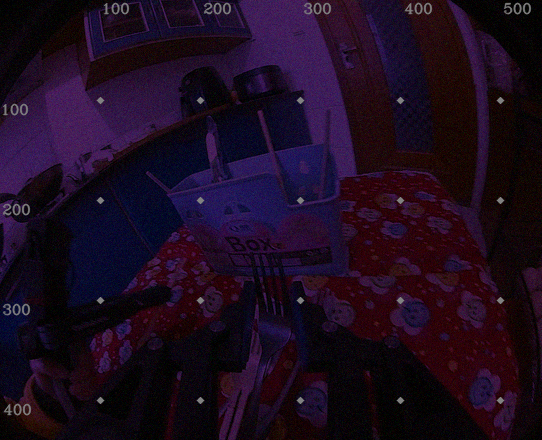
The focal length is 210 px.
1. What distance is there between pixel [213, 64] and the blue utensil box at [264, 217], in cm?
That's roughly 159.8 centimeters.
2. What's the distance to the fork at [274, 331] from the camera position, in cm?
It's about 11.6 centimeters away.
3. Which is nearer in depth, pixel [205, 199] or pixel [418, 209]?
Pixel [205, 199], I think.
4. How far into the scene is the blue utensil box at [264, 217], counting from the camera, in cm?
Close to 19.5 centimeters.
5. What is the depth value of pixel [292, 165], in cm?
I'd say 21.7 centimeters.
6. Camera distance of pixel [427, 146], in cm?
Estimated at 89.2 centimeters.
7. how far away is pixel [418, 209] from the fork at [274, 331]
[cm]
roughly 28.7 centimeters
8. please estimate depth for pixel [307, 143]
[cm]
Around 130.7 centimeters.
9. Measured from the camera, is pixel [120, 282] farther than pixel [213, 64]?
No
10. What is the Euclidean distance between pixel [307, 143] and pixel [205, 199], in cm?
My estimate is 129.1 centimeters.
